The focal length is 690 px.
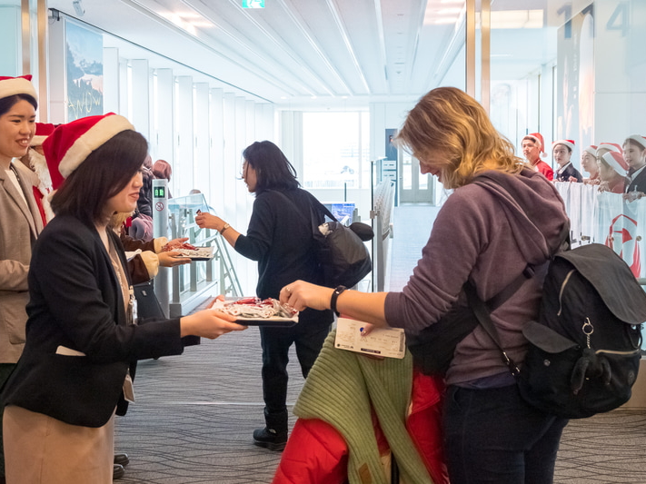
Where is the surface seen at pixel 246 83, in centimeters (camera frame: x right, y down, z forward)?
(-158, -328, 1432)

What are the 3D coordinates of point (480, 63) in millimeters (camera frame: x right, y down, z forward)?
(961, -1095, 4269)

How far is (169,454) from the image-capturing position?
372 centimetres

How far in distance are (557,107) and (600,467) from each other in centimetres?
253

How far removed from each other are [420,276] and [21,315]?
1.55 metres

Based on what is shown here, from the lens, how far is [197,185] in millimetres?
13791

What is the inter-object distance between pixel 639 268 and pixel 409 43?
22.4 ft

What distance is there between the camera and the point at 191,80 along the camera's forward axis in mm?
12543

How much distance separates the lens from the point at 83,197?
65.4 inches

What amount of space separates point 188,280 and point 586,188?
216 inches

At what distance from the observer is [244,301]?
86.3 inches

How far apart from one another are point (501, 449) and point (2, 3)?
4625 mm

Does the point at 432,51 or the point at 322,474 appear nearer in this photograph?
the point at 322,474

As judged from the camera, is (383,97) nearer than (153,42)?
No

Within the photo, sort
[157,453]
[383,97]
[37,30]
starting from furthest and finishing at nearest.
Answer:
[383,97] → [37,30] → [157,453]

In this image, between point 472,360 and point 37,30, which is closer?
point 472,360

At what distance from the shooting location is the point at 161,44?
9.05 meters

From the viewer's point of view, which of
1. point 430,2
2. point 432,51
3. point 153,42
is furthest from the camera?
point 432,51

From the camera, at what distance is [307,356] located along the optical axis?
11.4ft

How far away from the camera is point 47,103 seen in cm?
458

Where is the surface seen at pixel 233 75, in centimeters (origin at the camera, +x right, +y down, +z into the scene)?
(-167, -309, 1288)

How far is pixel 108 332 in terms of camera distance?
160cm

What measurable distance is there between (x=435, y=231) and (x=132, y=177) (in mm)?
762
